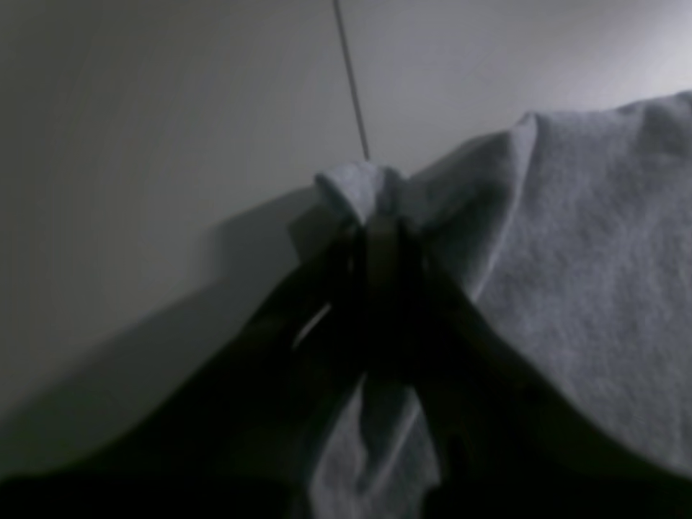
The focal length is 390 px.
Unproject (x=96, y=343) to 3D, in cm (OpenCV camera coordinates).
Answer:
(-6.5, 2.2, 10.8)

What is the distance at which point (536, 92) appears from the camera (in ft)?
0.42

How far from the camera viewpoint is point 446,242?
0.12 metres

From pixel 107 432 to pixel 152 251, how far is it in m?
0.05

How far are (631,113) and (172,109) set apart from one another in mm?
154

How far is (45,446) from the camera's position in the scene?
106 mm

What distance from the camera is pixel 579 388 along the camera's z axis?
123 millimetres

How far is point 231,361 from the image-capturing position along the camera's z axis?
66 mm

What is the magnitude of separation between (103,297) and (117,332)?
1.0 cm

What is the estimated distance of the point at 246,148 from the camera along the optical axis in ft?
0.37

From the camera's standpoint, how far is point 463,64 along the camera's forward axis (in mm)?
123

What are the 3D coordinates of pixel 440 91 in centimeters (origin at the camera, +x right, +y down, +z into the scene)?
(3.0, -5.3, 12.1)

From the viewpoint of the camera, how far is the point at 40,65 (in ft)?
0.35

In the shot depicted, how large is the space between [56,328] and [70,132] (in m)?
0.05

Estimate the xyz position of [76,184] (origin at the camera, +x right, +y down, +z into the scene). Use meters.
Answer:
(-0.070, -0.020, 0.108)

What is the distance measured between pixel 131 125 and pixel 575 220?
138 mm

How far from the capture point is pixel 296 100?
115 millimetres
